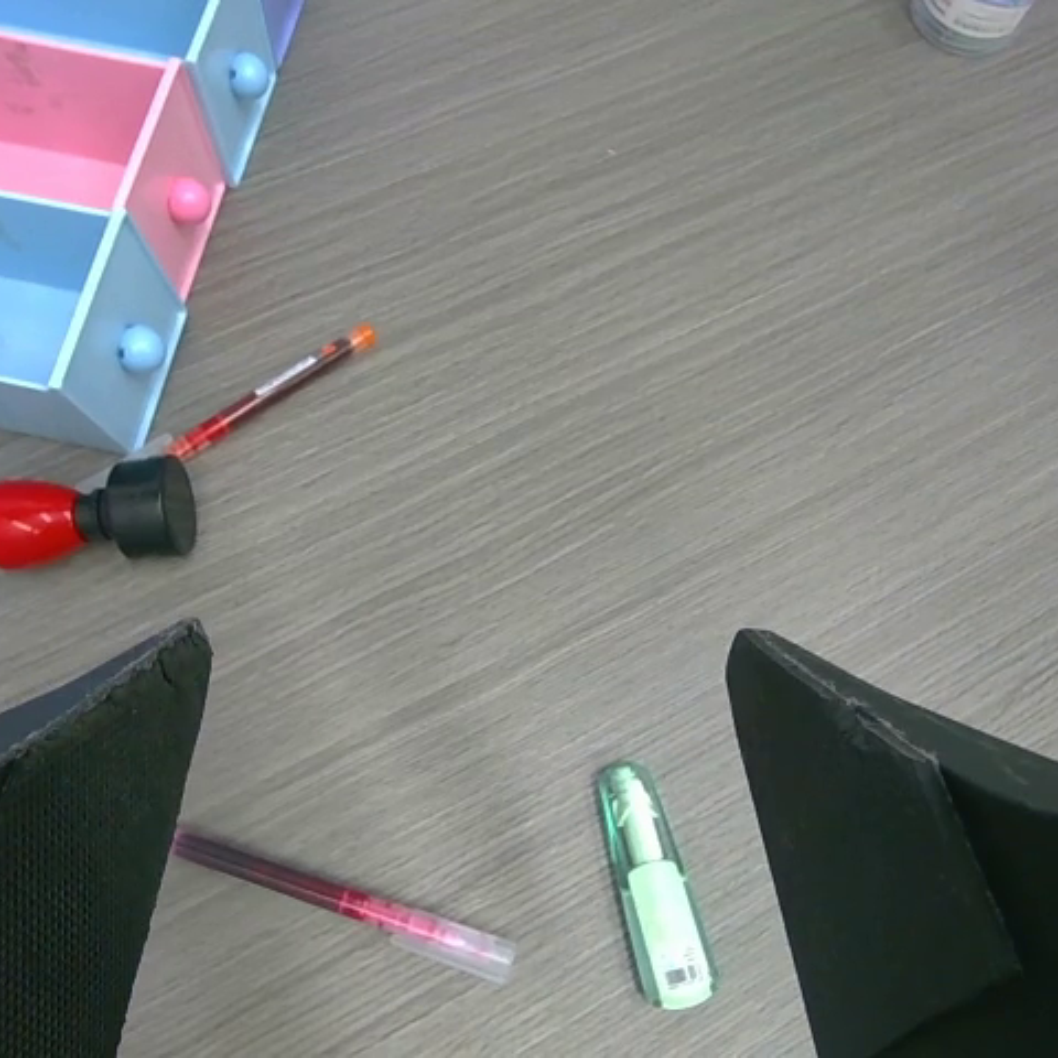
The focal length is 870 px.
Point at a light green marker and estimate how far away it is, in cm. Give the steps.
Position in the image: (677, 970)
Edge pixels: (621, 895), (686, 875)
Size in pixels = √((686 - 621)² + (895 - 875)²) = 68 px
Physical size ≈ 2.5 cm
Depth = focal length · physical size / size in pixels = 870 · 2.5 / 68 = 32.0 cm
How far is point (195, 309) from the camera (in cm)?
39.3
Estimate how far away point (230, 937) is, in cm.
31.1
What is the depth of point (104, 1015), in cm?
10.8
